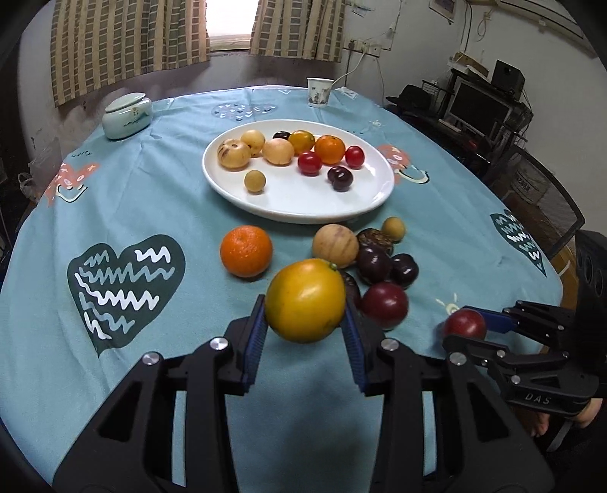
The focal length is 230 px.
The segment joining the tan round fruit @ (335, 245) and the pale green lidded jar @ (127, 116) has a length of 0.516 metres.
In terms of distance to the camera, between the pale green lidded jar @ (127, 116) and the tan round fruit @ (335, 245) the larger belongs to the pale green lidded jar.
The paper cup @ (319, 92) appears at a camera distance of 0.533 metres.
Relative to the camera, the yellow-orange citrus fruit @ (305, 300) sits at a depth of 0.093 metres.
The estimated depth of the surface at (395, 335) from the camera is 0.175 metres.
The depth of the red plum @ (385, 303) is 0.162 metres.
